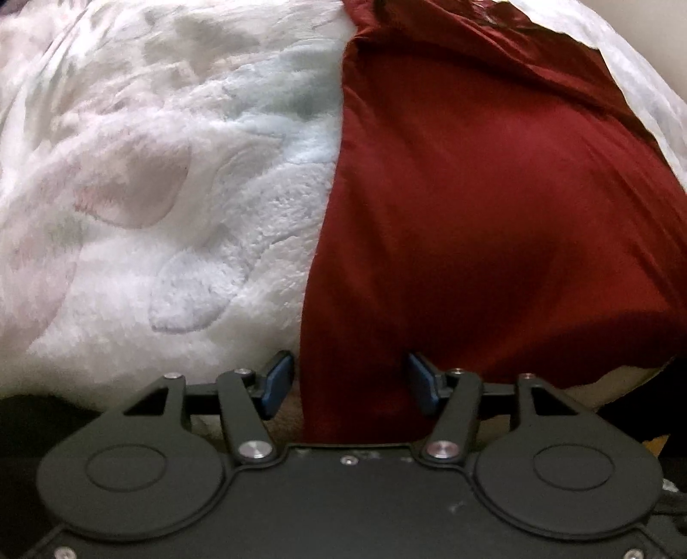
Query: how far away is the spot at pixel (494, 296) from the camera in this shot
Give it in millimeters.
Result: 152 millimetres
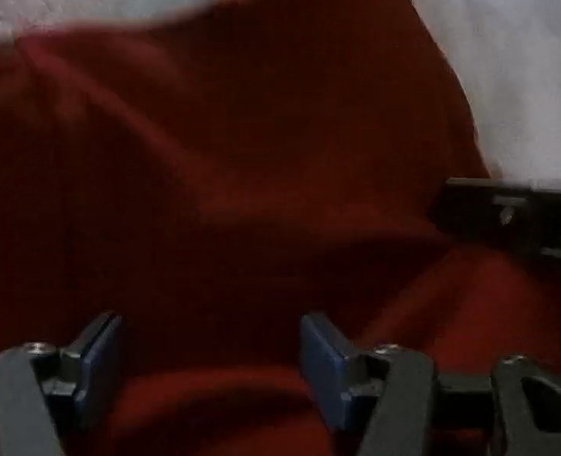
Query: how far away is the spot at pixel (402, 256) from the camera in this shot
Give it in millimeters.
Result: 156 millimetres
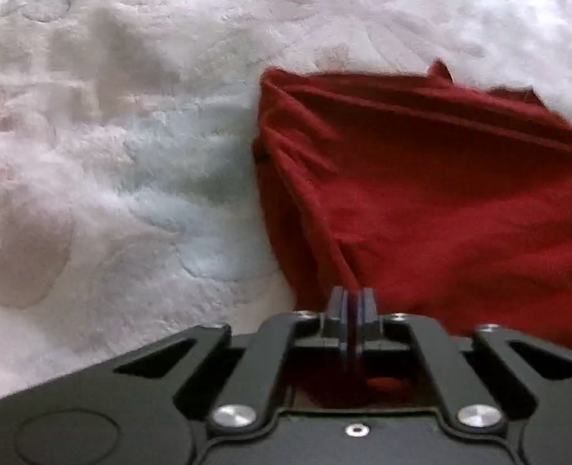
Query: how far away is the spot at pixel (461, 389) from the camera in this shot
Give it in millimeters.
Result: 67 millimetres
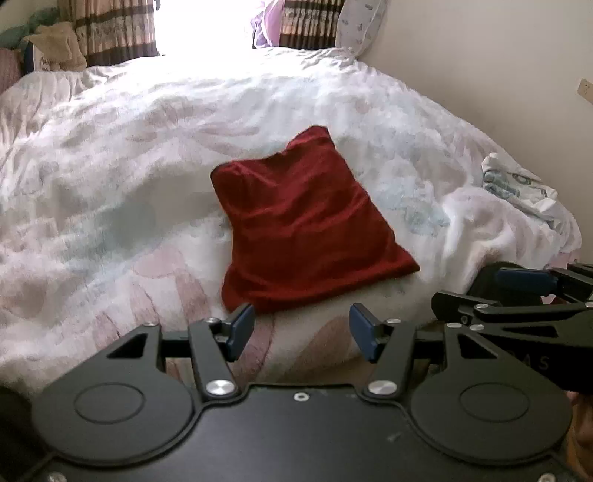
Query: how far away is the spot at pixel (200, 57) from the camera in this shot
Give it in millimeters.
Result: 1076 millimetres
